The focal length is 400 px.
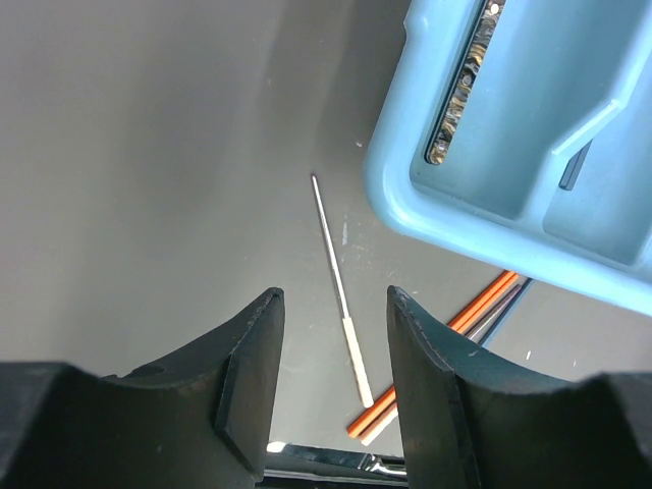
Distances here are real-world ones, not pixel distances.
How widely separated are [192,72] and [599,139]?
306 mm

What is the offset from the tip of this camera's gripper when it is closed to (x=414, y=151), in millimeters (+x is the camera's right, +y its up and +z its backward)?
(36, 61, -26)

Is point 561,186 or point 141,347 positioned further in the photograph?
point 561,186

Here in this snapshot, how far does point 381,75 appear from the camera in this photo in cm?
25.1

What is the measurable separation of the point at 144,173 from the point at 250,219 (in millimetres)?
66

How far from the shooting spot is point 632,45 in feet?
0.755

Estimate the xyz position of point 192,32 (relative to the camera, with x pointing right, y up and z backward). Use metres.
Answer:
(-0.075, 0.116, -0.214)

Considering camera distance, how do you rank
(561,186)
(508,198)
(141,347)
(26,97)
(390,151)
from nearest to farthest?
(390,151) < (26,97) < (141,347) < (508,198) < (561,186)

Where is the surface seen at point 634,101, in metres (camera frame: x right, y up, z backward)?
(0.240, 0.114, -0.312)

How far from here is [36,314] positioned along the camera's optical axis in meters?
0.227

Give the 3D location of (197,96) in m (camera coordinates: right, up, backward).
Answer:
(-0.076, 0.084, -0.223)

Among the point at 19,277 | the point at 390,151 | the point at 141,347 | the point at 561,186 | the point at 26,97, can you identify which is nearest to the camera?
the point at 390,151

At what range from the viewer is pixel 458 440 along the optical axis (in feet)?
0.202

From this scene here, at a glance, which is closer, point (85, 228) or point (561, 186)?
point (85, 228)

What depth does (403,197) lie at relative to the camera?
0.580 ft

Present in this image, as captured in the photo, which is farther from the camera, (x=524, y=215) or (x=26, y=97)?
(x=524, y=215)

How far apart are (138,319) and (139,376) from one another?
0.196 meters

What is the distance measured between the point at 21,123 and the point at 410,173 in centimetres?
19.8

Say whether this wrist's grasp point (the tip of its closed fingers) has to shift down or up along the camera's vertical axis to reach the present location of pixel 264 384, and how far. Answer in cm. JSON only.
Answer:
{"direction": "down", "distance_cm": 2.0}

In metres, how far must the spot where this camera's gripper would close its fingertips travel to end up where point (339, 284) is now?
0.132

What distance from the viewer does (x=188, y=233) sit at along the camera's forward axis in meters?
0.241

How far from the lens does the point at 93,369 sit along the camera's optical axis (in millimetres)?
245

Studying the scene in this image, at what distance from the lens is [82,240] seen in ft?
0.736

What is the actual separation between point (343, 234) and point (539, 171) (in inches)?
5.16

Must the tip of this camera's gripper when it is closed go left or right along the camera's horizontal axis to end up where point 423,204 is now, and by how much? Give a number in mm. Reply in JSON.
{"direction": "right", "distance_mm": 41}

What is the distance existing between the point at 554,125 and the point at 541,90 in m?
0.033

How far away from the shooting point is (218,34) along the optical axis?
21.8 centimetres
